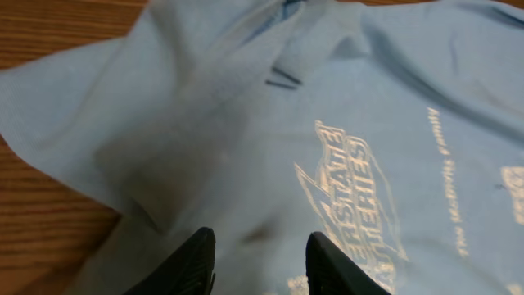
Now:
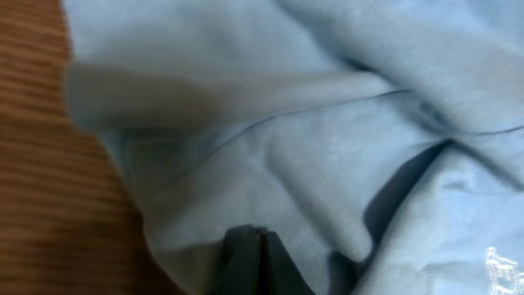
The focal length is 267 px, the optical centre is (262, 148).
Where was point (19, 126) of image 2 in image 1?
out of view
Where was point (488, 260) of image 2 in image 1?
[318, 130]
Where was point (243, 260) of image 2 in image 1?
on the gripper
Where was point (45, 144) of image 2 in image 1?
out of view
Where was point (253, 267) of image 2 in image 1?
on the gripper
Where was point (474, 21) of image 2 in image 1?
out of view
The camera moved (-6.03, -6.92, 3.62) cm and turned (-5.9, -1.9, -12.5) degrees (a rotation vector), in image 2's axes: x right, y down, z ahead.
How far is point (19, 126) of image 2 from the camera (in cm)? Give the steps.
Same point in image 1: out of view, so can't triangulate
Depth by eye ≈ 8.2 cm
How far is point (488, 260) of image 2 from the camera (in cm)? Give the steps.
Same point in image 1: (318, 130)
Lens distortion: small
Without the rotation = (318, 130) rotated by (5.9, 1.9, 12.5) degrees = (334, 116)
Parallax in x = 334 - 488 = -154 px
Pixels from centre = 334 - 262 = 72 px
Depth = (focal length × move right - pixels from centre × move ahead) / parallax = (267 × (-6.03) - 72 × 3.62) / (-154) = (-1610.01 - 260.64) / (-154) = -1870.65 / (-154) = 12.1 cm
